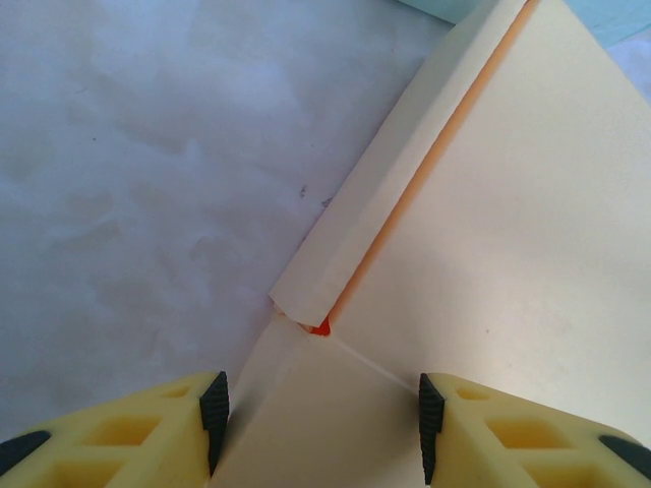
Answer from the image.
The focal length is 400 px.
Operator: Note to self: check how much farther pixel 79,208 is from the camera than pixel 430,424. Round it.
Robot: 0.02 meters
Operator: How far is pixel 554,381 located from pixel 211,465? Round it.
Robot: 0.09 meters
Operator: what is distance of pixel 554,381 to the camera
Round it.
Robot: 0.11 meters
Operator: How far back from the lens is pixel 321,465? Round it.
Robot: 0.09 meters
Operator: How far away does pixel 139,354 sit from the point where this was shot? Round it.
Robot: 0.11 meters
